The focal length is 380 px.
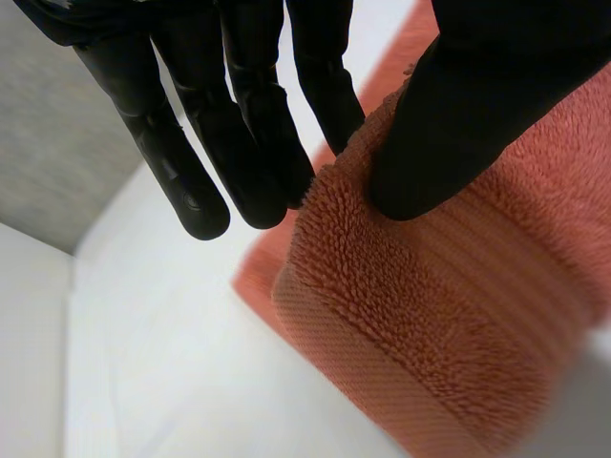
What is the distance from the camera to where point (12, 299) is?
0.483 meters

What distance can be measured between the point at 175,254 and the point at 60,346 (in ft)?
0.691

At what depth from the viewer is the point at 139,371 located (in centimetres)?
32.9

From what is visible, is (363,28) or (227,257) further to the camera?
(363,28)

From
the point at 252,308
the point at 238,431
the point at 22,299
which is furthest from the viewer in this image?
the point at 22,299

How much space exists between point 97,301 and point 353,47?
43.5cm

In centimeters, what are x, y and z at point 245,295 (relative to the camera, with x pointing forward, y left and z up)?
(28.7, 4.6, -4.8)

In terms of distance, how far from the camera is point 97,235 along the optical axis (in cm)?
64.3

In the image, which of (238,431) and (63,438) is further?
(63,438)

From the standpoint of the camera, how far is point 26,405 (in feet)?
1.195

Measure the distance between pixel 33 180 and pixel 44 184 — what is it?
1.6cm

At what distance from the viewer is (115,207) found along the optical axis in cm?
66.3

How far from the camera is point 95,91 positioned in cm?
62.6

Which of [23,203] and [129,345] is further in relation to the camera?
[23,203]

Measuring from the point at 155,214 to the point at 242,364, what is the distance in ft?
1.063

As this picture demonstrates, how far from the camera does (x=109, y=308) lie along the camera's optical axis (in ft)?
1.443

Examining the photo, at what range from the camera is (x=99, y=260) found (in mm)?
558

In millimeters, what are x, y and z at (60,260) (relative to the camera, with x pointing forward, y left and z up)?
(644, 426, -50)

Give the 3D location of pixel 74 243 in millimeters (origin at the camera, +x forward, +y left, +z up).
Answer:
(699, 435, -22)

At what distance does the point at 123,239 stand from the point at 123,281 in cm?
10.6

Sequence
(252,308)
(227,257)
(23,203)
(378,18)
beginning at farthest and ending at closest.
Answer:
(23,203) > (378,18) > (227,257) > (252,308)

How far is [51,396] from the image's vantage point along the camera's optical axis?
0.392 m

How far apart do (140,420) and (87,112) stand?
0.546 metres
